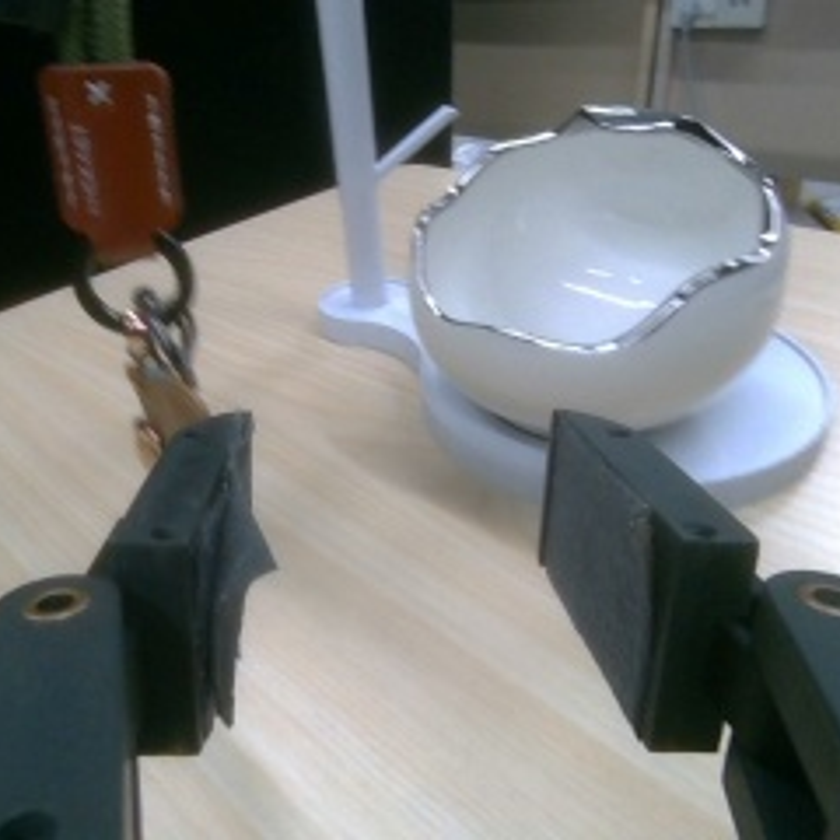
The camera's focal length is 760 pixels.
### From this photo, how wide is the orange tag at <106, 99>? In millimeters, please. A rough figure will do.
24 mm

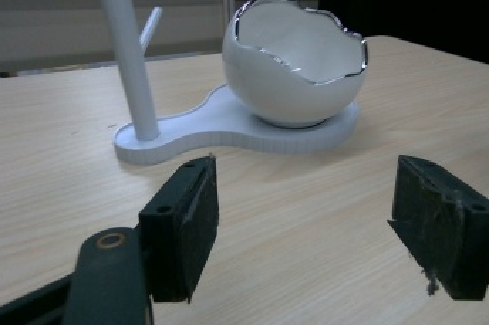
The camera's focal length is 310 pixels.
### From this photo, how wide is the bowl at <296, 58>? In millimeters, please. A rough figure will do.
119 mm

